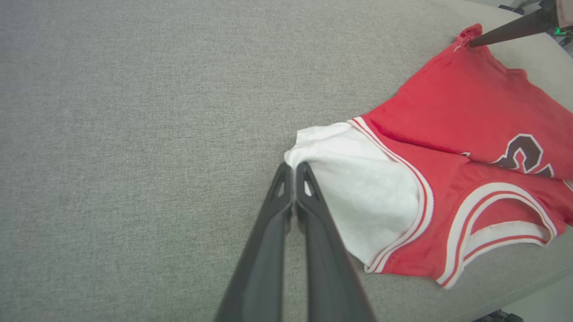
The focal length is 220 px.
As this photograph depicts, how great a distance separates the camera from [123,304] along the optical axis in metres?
0.13

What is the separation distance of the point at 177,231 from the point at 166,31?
19.5cm

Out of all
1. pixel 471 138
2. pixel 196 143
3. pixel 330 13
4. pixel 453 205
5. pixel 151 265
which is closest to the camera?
pixel 151 265

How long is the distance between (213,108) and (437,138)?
219 millimetres

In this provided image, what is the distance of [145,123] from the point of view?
0.565 ft

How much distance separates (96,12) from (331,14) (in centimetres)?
26.7

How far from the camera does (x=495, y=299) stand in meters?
0.18

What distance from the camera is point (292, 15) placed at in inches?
10.50

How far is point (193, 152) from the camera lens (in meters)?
0.17

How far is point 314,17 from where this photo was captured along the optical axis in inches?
10.73

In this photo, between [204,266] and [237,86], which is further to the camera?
[237,86]

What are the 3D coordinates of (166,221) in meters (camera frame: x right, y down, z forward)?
(-0.083, 0.047, 0.150)

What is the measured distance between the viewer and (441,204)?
190 millimetres

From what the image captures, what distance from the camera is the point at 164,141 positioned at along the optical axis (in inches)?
6.67

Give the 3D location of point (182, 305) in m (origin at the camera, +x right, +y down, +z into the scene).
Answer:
(-0.067, 0.099, 0.137)

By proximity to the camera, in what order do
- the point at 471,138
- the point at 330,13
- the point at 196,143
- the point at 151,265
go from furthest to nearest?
the point at 330,13 → the point at 471,138 → the point at 196,143 → the point at 151,265

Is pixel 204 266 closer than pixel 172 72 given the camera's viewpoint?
Yes

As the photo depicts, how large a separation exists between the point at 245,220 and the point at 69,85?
18.5 centimetres

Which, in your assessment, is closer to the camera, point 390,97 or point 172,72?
point 172,72

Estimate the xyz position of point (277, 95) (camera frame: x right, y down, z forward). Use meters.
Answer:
(-0.008, -0.055, 0.207)

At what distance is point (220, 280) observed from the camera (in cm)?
14.6

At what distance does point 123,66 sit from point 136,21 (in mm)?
65

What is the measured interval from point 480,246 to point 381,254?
0.347 feet
